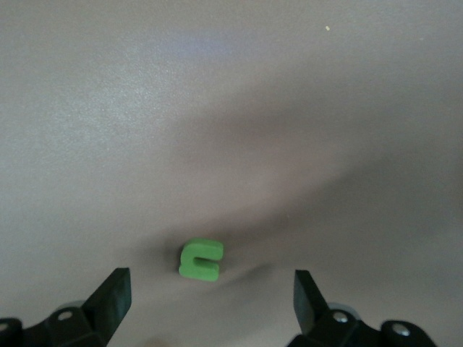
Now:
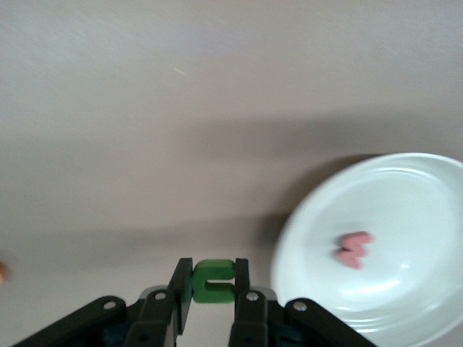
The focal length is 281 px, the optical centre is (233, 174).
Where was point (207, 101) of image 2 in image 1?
[377, 54]
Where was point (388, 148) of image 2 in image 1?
out of view
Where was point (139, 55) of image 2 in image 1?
[274, 27]
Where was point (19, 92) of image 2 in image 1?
[141, 133]
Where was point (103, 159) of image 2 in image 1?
[261, 181]
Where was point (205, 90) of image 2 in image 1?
[370, 41]
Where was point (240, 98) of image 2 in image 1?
[422, 32]
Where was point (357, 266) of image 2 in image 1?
out of view
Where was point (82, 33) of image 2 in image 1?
[197, 29]
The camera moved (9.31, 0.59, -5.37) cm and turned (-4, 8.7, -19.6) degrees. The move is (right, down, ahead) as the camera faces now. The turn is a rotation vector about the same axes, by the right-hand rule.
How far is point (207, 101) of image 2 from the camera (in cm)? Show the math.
Same point in image 1: (377, 54)
Lens distortion: small
With the camera's turn undone = (377, 54) rotated by (4, -8.7, 19.6) degrees = (363, 87)
Disparity in x = 363 - 207 = 156 px
Pixels from centre = 363 - 233 = 130 px
Depth = (focal length · move right - pixels from centre · move ahead) / disparity = (281 · 9.31 - 130 · (-5.37)) / 156 = (2616.11 - (-698.1)) / 156 = 3314.21 / 156 = 21.2 cm
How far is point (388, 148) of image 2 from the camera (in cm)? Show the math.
Same point in image 1: out of view, so can't triangulate
Depth by eye ≈ 23.0 cm
